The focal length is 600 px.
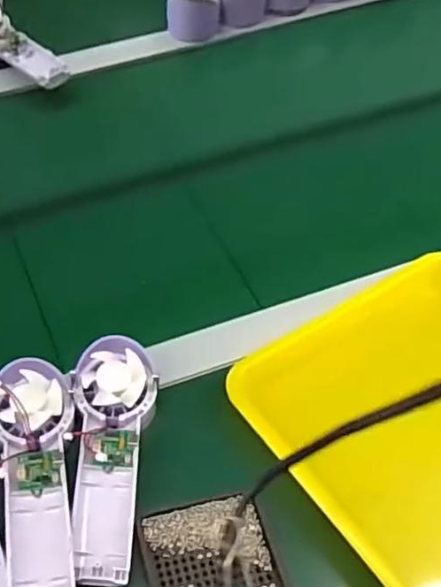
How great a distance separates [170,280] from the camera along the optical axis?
70.4 cm

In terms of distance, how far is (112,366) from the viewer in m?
0.445

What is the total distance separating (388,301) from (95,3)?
2.288ft

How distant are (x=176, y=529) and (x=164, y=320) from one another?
0.340 meters

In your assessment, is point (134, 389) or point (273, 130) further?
point (273, 130)

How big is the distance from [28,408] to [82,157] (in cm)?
47.7

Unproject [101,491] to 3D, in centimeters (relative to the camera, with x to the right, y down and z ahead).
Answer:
(-8.5, 14.1, 40.6)

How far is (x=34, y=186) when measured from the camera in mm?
746

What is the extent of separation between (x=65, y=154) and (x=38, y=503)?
510 mm

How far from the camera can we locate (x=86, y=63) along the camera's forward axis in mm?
738

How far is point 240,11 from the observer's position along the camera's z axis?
0.811m

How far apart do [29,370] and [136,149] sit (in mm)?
515

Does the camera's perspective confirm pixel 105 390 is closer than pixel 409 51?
Yes

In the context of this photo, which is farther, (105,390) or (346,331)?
(346,331)

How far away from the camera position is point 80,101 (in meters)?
0.766

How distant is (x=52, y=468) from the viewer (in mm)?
393

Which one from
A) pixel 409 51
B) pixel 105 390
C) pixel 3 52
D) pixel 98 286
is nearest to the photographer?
pixel 105 390

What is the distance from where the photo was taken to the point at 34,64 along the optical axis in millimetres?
706

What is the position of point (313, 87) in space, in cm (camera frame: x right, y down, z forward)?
(13.1, -30.2, 99.4)

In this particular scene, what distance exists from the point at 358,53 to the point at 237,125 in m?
0.196

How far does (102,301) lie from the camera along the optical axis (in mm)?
653

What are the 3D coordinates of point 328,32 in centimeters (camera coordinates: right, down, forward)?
(14.2, -36.0, 94.4)

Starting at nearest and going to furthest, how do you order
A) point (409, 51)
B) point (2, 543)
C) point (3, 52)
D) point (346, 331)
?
point (2, 543) < point (346, 331) < point (3, 52) < point (409, 51)
